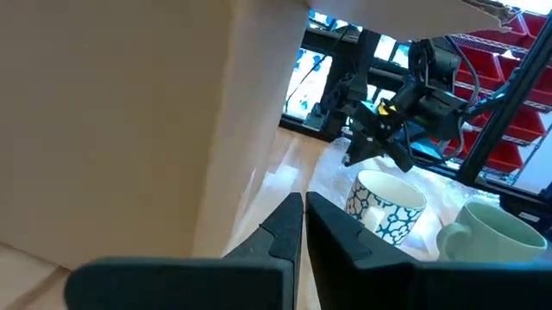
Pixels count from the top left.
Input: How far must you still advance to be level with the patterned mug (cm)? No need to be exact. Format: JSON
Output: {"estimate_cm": 17}
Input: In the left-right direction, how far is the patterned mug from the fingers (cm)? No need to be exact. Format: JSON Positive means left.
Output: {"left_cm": -10}
